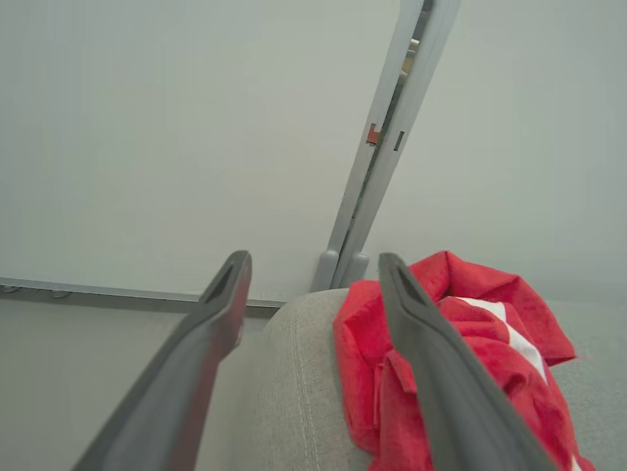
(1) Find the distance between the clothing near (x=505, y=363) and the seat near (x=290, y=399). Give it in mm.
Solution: 195 mm
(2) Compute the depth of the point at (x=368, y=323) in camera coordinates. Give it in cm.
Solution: 29.0 cm
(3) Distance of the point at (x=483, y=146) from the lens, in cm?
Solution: 60.0 cm
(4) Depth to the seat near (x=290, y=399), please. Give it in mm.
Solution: 290 mm
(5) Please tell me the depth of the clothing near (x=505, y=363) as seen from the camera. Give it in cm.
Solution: 16.1 cm
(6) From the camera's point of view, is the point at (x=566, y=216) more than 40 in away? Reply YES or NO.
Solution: NO
